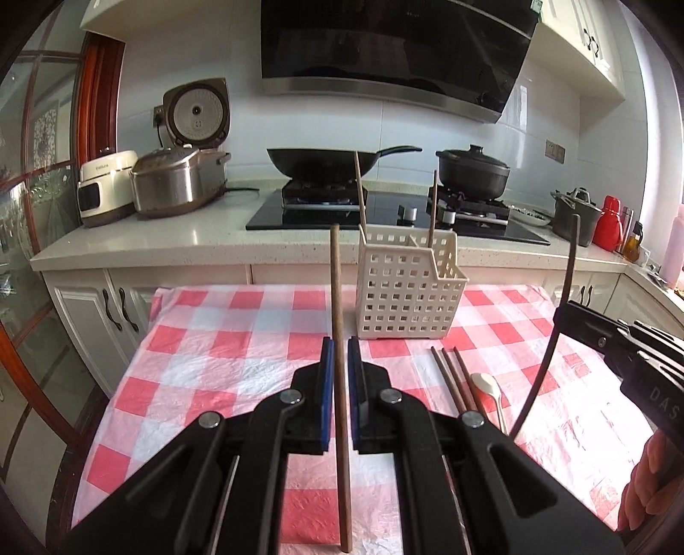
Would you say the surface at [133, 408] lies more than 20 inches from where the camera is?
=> No.
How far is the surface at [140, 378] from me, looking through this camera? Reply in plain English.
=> It's about 10.4 inches away.
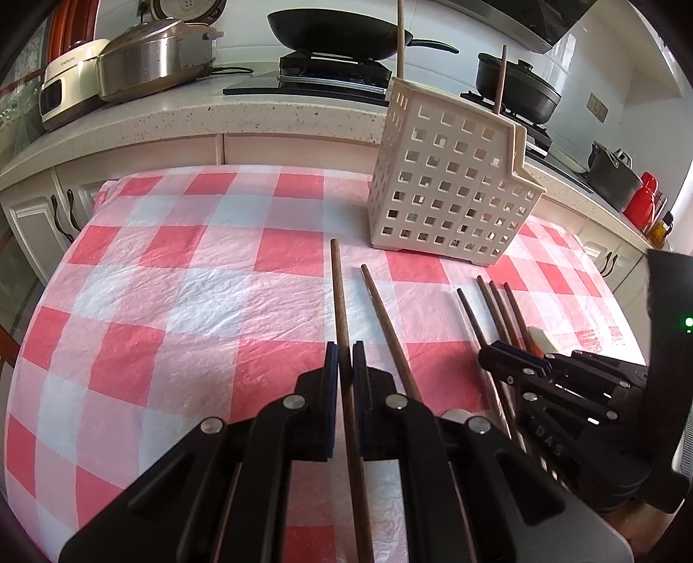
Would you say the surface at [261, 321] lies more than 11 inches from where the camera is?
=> No.
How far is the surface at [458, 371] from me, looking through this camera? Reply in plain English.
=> It's about 6.8 inches away.
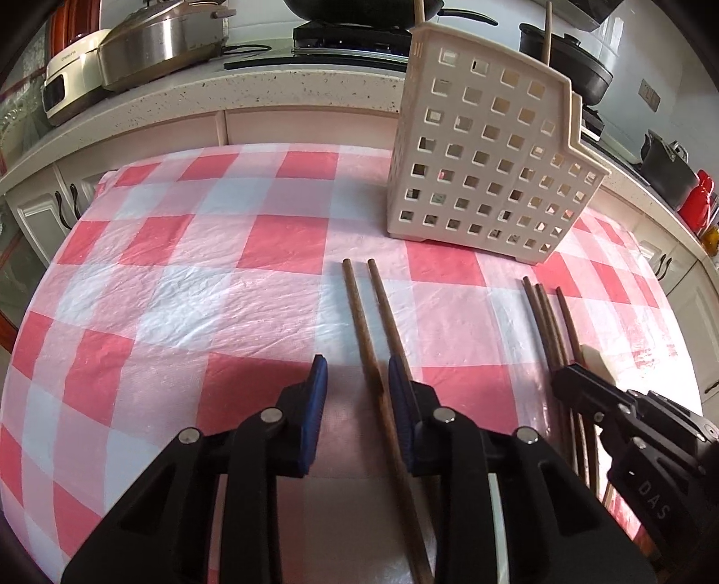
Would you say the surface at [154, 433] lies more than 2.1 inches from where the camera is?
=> Yes.
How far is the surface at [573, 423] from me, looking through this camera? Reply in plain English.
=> It's about 4.8 inches away.
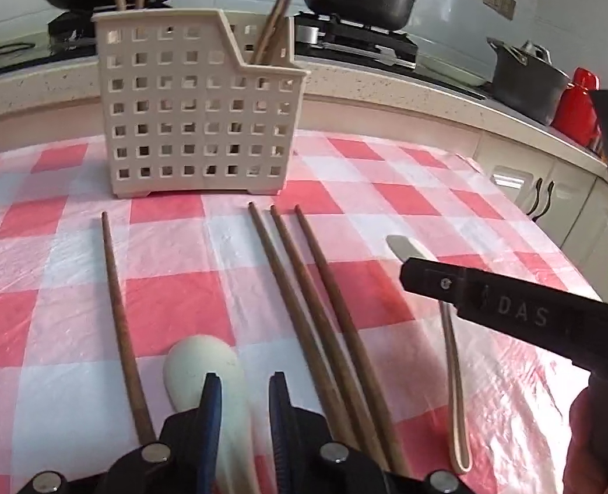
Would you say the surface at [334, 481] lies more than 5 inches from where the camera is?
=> No.
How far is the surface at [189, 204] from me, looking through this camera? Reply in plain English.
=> It's about 10.6 inches away.
